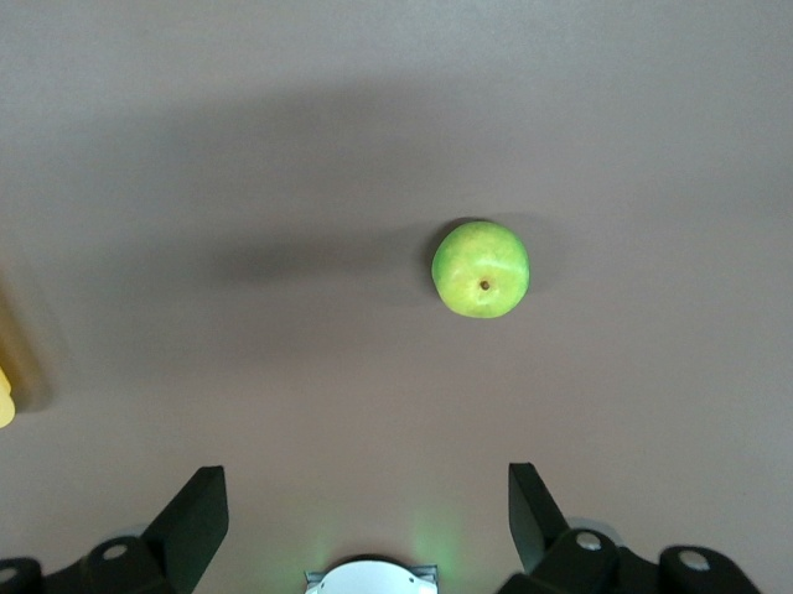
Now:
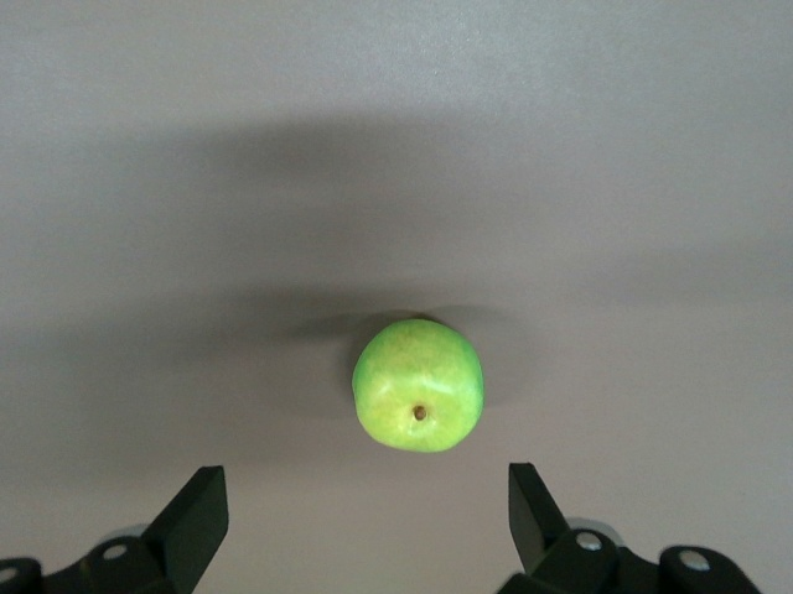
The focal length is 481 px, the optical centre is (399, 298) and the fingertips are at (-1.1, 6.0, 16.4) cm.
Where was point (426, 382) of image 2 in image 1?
[490, 260]
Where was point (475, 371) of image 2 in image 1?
[524, 255]
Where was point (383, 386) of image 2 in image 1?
[460, 264]
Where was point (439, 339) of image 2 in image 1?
[498, 231]
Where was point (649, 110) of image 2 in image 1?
[654, 55]
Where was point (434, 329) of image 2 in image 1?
[494, 225]
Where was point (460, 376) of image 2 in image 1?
[514, 256]
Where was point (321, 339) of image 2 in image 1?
[403, 241]
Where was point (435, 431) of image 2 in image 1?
[496, 298]
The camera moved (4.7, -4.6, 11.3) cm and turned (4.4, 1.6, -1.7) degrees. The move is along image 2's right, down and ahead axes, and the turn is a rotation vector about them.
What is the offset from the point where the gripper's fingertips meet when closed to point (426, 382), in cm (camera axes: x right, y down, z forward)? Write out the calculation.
In image 1: (490, 260)
Lens distortion: small
With the camera's turn undone = (490, 260) rotated by (-4.4, -1.6, 1.7) degrees = (476, 300)
Disparity in y = 300 - 382 = -82 px
Pixels from centre = 300 - 298 = 2 px
Depth = (focal length × move down - pixels from centre × move ahead) / disparity = (481 × (-4.6) - 2 × 11.3) / (-82) = (-2212.6 - 22.6) / (-82) = -2235.2 / (-82) = 27.3 cm
Right of the camera = (x - centre x) × depth / focal length = (426 - 399) × 27.3 / 481 = 1.5 cm
Down from the camera = (y - centre y) × depth / focal length = (382 - 298) × 27.3 / 481 = 4.8 cm
Offset = (right, down, depth) - fingertips = (1.5, 4.8, 27.3) - (-1.1, 6.0, 16.4) = (2.6, -1.2, 10.9) cm
Is that point where the fingertips would close? no
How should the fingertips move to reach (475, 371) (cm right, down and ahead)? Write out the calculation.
In image 1: (524, 255)
Lens distortion: small
With the camera's turn undone = (524, 255) rotated by (-4.4, -1.6, 1.7) degrees = (510, 296)
Disparity in y = 296 - 371 = -75 px
Pixels from centre = 296 - 298 = -2 px
Depth = (focal length × move down - pixels from centre × move ahead) / disparity = (481 × (-4.6) - (-2) × 11.3) / (-75) = (-2212.6 - (-22.6)) / (-75) = -2190 / (-75) = 29.2 cm
Right of the camera = (x - centre x) × depth / focal length = (475 - 399) × 29.2 / 481 = 4.6 cm
Down from the camera = (y - centre y) × depth / focal length = (371 - 298) × 29.2 / 481 = 4.4 cm
Offset = (right, down, depth) - fingertips = (4.6, 4.4, 29.2) - (-1.1, 6.0, 16.4) = (5.7, -1.6, 12.8) cm
Is that point where the fingertips would close? no
